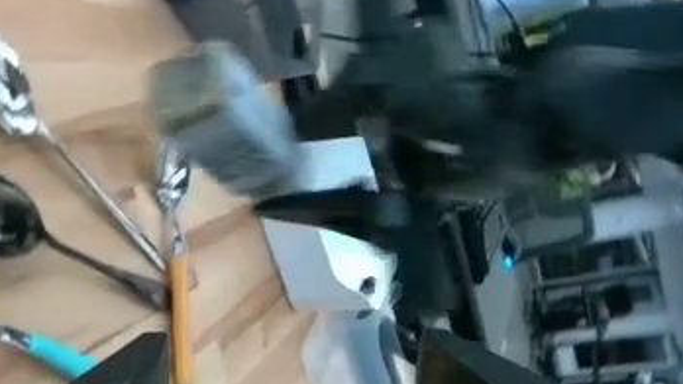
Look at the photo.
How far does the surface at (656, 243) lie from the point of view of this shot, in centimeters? That's 463.4 centimeters.
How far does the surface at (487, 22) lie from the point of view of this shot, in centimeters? That's 149.8 centimeters.
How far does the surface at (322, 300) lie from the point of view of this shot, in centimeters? That's 60.8 centimeters.
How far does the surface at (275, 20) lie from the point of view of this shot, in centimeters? That's 68.5 centimeters.
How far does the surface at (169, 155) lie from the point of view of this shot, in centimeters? That's 47.1 centimeters.
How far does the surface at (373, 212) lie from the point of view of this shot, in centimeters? That's 33.9 centimeters.
